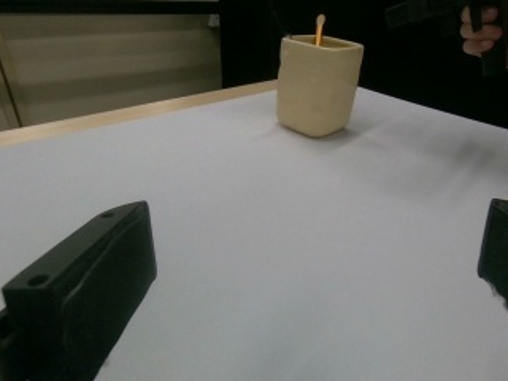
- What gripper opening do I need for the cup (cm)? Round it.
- about 10 cm
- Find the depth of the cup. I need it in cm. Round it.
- about 39 cm
